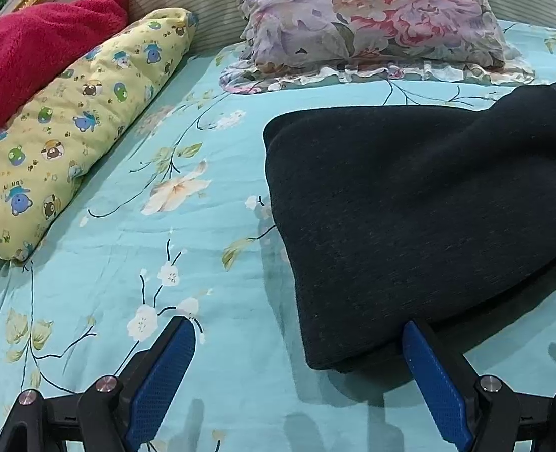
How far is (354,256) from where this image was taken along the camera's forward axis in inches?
5.39

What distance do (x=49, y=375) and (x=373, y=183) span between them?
0.27 metres

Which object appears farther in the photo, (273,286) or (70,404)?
(273,286)

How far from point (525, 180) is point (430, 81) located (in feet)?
0.82

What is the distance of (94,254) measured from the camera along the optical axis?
0.25 metres

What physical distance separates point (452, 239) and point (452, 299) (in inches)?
1.19

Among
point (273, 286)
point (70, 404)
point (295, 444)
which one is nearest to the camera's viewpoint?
point (70, 404)

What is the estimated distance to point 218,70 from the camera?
0.45 m

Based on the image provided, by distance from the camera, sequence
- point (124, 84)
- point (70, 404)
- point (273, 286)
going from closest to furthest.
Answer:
point (70, 404) → point (273, 286) → point (124, 84)

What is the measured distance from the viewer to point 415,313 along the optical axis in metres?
0.12

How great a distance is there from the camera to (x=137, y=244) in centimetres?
24.7

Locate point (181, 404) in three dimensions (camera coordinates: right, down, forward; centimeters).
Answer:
(-5.7, 10.1, 15.1)

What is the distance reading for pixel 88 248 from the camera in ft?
0.85

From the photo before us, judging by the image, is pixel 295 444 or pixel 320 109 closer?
pixel 295 444

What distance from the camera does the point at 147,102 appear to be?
44.0 centimetres

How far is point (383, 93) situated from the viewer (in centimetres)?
32.5

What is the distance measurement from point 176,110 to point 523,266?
44.4 centimetres

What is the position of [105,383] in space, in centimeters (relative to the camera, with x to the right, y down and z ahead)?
(-5.0, 4.4, 7.1)

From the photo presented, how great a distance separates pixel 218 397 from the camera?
0.15m

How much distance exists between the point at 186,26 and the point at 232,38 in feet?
0.29

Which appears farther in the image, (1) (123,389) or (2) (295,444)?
(2) (295,444)

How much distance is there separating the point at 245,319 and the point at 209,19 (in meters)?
0.53

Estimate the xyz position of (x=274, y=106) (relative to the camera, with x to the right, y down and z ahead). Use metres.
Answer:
(-0.006, -0.143, 0.352)
